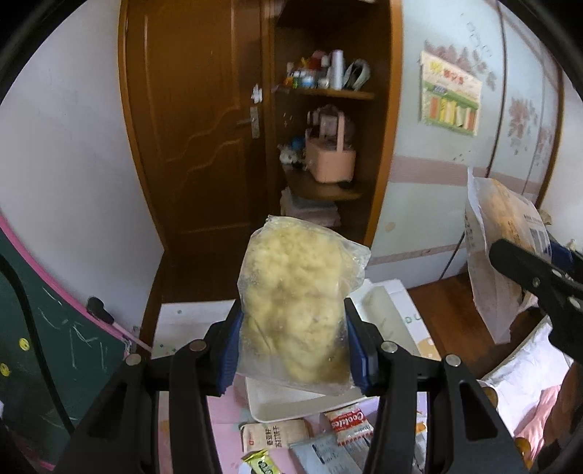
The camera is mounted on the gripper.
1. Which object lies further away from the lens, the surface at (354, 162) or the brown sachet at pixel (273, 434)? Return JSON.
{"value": "surface at (354, 162)"}
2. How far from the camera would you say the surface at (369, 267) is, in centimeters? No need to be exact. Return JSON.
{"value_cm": 113}
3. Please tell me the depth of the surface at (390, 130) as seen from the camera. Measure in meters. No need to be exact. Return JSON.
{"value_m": 0.65}
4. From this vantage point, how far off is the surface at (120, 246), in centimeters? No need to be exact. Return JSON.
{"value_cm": 97}
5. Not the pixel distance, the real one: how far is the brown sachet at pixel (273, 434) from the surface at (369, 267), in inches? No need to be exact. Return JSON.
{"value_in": 38}
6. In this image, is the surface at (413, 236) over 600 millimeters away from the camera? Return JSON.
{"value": true}
